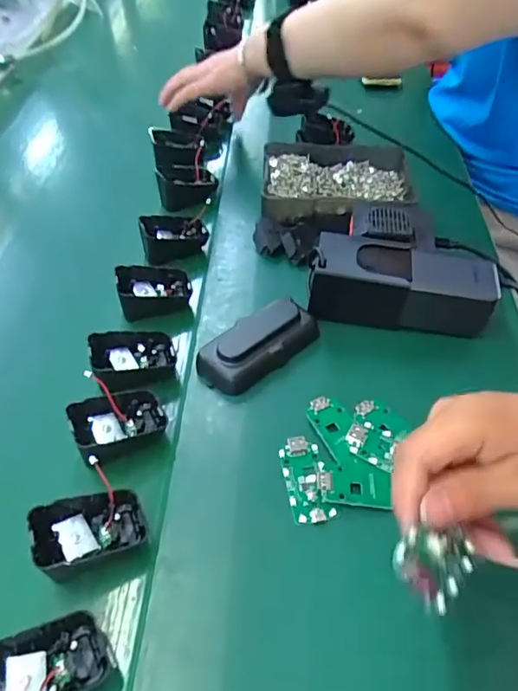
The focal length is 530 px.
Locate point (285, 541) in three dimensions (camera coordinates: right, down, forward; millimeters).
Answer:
(17, 130, 353)

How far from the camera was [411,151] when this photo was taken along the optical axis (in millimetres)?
625

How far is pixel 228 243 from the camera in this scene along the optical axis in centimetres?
56.7

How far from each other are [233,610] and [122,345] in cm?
22.9

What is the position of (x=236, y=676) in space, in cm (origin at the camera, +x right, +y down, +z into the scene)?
(-1.3, 19.0, 30.6)

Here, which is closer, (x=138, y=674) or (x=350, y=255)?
(x=138, y=674)

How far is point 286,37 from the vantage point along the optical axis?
61.6 cm

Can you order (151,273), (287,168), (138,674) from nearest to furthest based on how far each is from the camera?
(138,674)
(151,273)
(287,168)

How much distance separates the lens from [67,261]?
3.521 feet

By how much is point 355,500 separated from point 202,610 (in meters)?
0.121

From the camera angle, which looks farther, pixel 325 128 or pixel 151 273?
pixel 325 128

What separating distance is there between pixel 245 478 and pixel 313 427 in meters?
0.064

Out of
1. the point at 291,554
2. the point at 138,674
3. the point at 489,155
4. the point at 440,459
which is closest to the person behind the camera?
the point at 440,459

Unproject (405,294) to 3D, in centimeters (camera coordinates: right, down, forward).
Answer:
(12.4, -4.3, 45.0)

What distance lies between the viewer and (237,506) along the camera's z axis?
1.211 ft

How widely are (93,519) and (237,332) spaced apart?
0.181 m

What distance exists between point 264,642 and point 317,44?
0.625m

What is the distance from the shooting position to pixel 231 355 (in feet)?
1.393

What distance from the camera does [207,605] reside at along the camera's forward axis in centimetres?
32.9

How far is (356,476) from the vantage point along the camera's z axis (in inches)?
14.79

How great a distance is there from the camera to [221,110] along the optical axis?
724mm

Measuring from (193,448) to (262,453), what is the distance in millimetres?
52

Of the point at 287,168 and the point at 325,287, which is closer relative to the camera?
the point at 325,287
